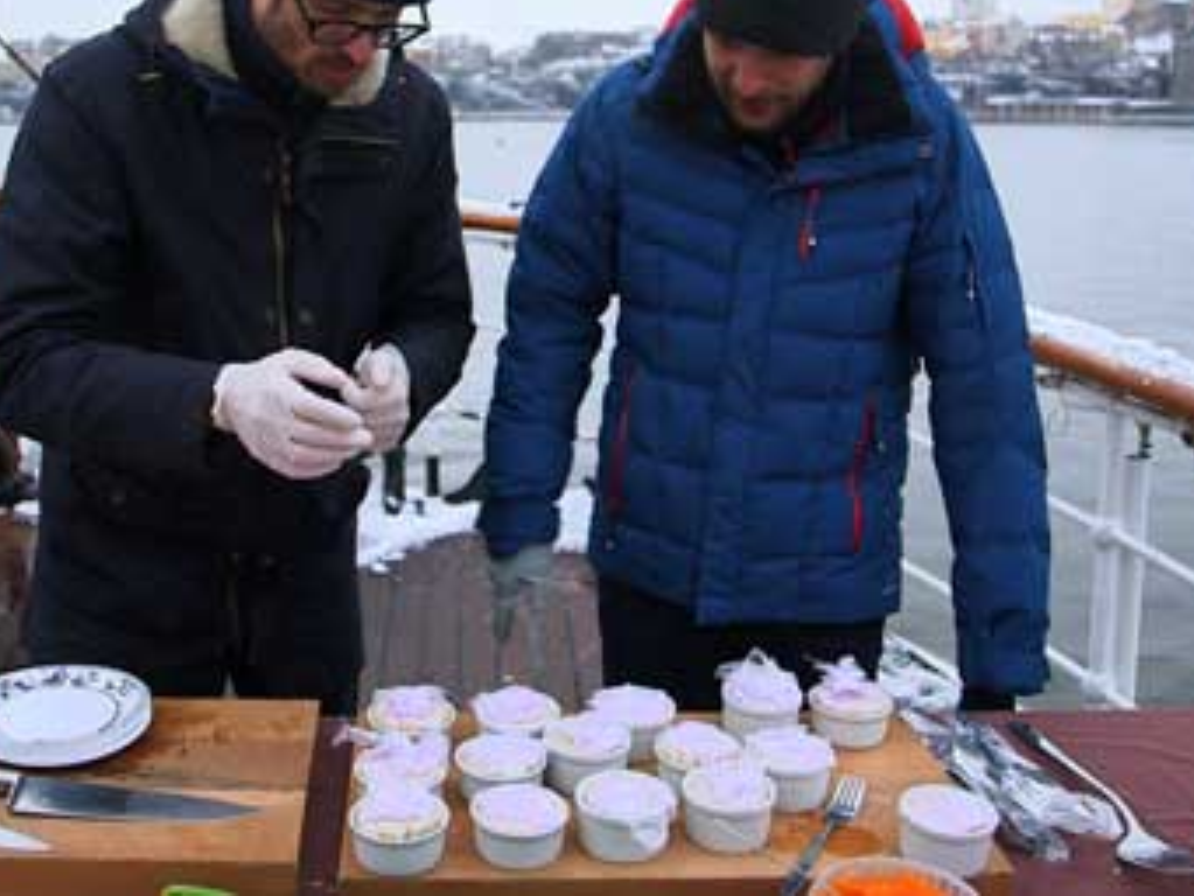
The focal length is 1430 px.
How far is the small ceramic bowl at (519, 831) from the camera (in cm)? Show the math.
Edges: (468, 815), (570, 815)
Actual size ≈ 7.0 cm
Apparent size = 570 − 468 = 102 px
Depth = focal length × actual size ÷ apparent size = 1430 × 7.0 ÷ 102 = 98.1 cm
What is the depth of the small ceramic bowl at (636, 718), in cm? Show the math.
Edges: (594, 691), (651, 757)
Actual size ≈ 7.1 cm
Apparent size = √((651 − 594)² + (757 − 691)²) = 87 px
Depth = focal length × actual size ÷ apparent size = 1430 × 7.1 ÷ 87 = 116.7 cm
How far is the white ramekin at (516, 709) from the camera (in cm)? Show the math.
Edges: (469, 705), (563, 713)
Actual size ≈ 7.6 cm
Apparent size = √((563 − 469)² + (713 − 705)²) = 94 px
Depth = focal length × actual size ÷ apparent size = 1430 × 7.6 ÷ 94 = 115.6 cm
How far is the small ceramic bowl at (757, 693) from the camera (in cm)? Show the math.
Edges: (720, 694), (804, 694)
Actual size ≈ 7.0 cm
Apparent size = 804 − 720 = 84 px
Depth = focal length × actual size ÷ apparent size = 1430 × 7.0 ÷ 84 = 119.2 cm
